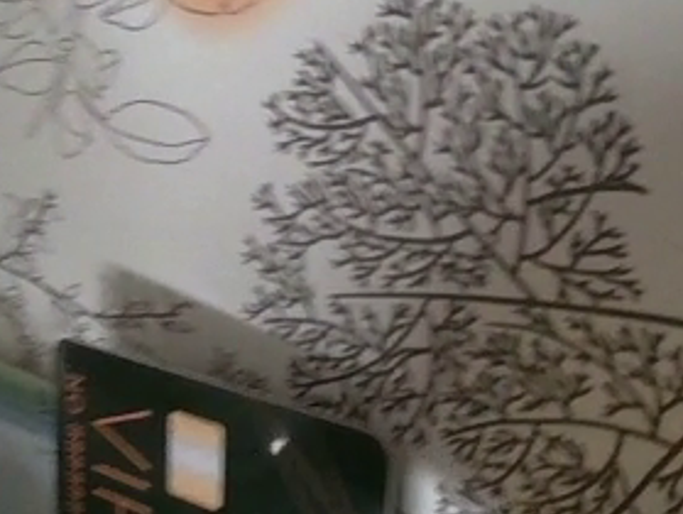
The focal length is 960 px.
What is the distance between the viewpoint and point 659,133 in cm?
8.2

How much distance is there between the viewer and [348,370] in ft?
0.36

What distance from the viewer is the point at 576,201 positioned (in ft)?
0.29

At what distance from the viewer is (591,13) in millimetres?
84

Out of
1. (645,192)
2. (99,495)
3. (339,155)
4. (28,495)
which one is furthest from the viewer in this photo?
(28,495)

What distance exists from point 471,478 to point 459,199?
0.098 ft

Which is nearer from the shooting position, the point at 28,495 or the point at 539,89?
the point at 539,89

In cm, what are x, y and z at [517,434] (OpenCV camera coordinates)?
(1.8, 1.8, 9.7)

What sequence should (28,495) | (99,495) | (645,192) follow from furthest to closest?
(28,495) → (99,495) → (645,192)

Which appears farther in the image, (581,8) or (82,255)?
(82,255)

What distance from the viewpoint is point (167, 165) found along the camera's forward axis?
0.13 meters

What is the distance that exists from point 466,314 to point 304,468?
27 mm

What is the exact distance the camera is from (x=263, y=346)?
12.0 cm

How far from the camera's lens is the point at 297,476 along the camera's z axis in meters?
0.11

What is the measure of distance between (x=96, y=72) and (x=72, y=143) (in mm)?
12

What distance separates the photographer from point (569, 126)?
8.8 centimetres

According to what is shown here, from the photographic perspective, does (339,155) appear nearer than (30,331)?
Yes

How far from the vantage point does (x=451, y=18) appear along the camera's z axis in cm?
9.4

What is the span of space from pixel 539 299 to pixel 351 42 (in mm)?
34

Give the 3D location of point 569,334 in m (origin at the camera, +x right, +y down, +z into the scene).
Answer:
(0.022, 0.007, 0.092)

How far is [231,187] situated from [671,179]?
0.183 feet

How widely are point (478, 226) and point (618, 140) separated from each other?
0.02m

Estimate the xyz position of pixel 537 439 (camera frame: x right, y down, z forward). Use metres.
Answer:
(0.020, 0.018, 0.096)
